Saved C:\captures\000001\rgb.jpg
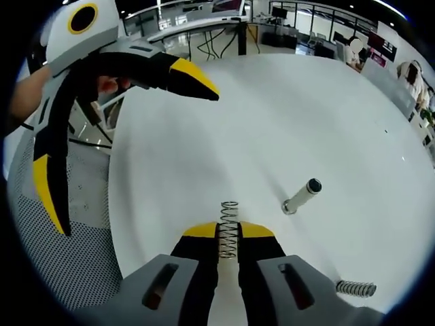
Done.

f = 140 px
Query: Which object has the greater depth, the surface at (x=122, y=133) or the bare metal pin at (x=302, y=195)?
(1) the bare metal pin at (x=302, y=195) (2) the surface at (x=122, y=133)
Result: (2)
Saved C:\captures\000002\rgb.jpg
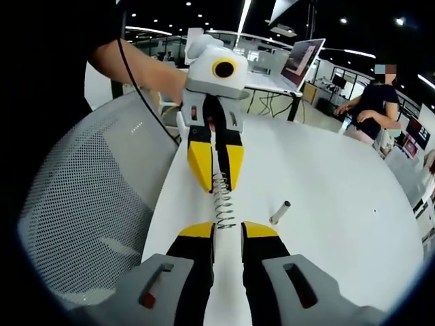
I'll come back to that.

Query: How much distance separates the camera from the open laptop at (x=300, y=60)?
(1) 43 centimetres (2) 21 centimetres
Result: (1)
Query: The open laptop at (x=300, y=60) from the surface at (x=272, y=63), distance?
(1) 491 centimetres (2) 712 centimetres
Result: (1)
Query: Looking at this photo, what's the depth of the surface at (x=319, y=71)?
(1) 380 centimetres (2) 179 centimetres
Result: (1)
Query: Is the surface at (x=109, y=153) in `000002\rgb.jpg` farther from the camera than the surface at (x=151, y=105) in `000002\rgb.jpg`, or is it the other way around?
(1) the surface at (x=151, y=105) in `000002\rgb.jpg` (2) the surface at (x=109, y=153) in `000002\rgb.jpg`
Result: (1)
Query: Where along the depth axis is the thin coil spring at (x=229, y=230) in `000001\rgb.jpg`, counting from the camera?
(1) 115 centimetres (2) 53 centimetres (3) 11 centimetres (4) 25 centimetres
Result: (3)
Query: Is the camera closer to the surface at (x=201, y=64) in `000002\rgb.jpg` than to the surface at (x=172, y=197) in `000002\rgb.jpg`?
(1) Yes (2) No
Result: (1)
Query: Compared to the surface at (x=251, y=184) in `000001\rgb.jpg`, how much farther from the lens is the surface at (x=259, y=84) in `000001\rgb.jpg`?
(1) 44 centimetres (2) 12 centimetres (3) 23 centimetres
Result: (2)
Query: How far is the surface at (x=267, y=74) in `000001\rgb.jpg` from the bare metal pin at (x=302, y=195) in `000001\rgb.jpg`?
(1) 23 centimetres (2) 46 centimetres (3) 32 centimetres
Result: (3)
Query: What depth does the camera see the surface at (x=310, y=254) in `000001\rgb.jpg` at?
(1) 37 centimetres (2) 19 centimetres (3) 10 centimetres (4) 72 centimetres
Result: (3)
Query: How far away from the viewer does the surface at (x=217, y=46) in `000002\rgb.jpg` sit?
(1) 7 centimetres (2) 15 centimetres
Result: (2)
